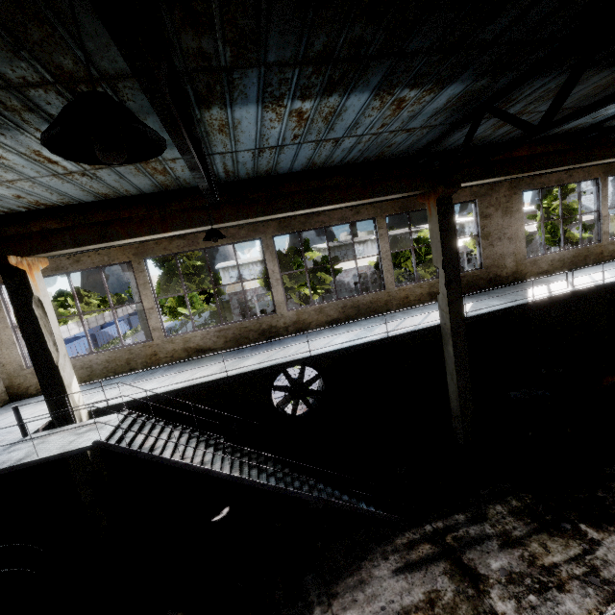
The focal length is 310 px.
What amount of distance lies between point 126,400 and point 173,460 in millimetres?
2613

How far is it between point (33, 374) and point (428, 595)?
465 inches

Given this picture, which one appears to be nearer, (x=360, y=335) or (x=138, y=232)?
(x=138, y=232)

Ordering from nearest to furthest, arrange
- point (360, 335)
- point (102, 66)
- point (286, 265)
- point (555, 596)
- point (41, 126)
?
point (102, 66) → point (41, 126) → point (555, 596) → point (360, 335) → point (286, 265)

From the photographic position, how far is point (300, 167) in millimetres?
9852

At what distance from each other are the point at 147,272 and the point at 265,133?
18.9 ft

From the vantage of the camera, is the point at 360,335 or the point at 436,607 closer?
the point at 436,607

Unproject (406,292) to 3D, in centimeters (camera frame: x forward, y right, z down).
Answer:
(1147, 371, -56)

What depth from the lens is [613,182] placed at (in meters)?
53.1

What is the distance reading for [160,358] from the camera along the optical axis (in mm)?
10094

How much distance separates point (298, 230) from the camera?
34.2ft

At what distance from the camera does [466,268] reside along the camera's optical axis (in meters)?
35.9

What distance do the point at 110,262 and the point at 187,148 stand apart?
733cm

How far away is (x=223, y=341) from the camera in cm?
1041

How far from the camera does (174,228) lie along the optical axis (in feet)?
22.5

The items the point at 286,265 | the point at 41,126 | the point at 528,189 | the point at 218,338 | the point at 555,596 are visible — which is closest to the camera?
the point at 41,126

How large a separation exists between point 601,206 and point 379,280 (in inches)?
1324

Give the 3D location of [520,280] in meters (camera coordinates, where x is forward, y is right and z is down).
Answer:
(12.34, 8.54, -1.10)

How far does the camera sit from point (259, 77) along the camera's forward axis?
16.1 feet

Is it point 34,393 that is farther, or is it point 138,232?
point 34,393

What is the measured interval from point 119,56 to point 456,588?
1027 cm

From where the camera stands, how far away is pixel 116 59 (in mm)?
3967

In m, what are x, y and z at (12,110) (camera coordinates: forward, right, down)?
(4.54, -4.35, -2.91)
